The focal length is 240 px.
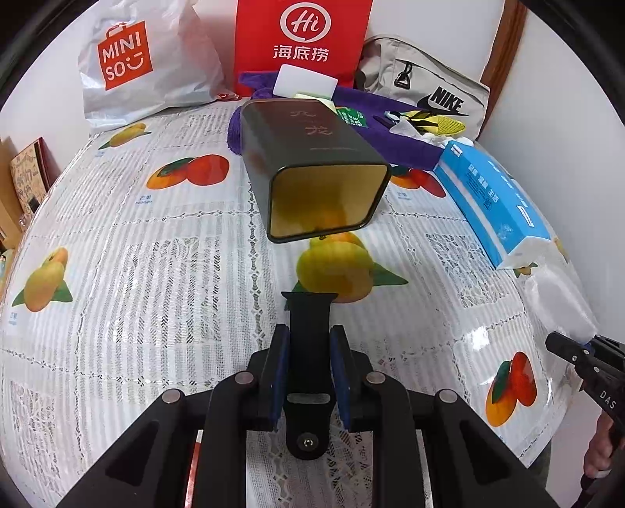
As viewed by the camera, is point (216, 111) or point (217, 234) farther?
point (216, 111)

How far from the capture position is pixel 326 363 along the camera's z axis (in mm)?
116

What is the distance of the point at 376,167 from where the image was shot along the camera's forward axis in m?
0.134

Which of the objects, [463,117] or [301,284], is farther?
[463,117]

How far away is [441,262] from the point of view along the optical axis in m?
0.180

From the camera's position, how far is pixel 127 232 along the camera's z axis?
0.485ft

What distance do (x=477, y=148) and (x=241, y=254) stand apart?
0.629 metres

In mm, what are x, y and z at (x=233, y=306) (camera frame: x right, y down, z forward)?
(-43, 20, 132)

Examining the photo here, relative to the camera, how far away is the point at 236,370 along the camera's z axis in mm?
113

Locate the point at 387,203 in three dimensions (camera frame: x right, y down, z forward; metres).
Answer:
(0.074, -0.063, 0.210)

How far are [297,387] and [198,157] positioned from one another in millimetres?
229

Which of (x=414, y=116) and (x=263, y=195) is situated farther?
(x=414, y=116)

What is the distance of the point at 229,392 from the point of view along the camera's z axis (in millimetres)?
69

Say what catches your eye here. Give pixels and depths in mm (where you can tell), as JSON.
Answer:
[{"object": "purple towel", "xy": [390, 145], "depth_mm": 238}, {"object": "beige Nike pouch", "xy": [429, 90], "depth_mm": 333}, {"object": "dark tin", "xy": [312, 164], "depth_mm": 119}, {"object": "red Hi bag", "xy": [300, 39]}, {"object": "white Miniso bag", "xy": [133, 67]}, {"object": "round table", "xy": [156, 274], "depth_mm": 135}]

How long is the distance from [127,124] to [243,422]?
17.11 inches

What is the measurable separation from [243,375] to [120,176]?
0.246m

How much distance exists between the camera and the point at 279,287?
144 mm

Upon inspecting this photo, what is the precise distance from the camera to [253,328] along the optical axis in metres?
0.127
